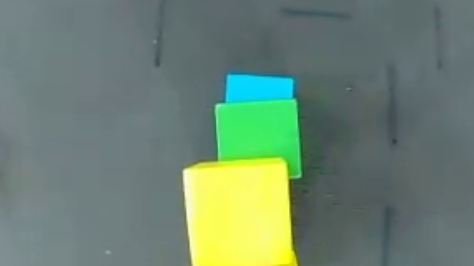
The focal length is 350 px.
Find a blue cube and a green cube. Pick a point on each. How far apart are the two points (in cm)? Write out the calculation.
Blue cube: at (243, 85), depth ≈ 15.6 cm
Green cube: at (255, 130), depth ≈ 12.8 cm
Difference in the image plane ≈ 2.3 cm
Depth difference = 15.6 − 12.8 = 2.8 cm
Total distance = √(difference in the image plane² + depth difference²) = √(2.3² + 2.8²) = 3.6 cm
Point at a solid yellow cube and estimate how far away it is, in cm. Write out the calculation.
Pixel: (237, 198)
Opposite edges: (187, 217), (290, 211)
Size in pixels = √((290 − 187)² + (217 − 211)²) = 103 px
Real size ≈ 3.0 cm
Distance from the camera = focal length × real size ÷ size in pixels = 350 × 3.0 ÷ 103 = 10.2 cm
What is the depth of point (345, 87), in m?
0.19
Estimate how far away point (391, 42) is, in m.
0.18
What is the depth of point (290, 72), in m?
0.18
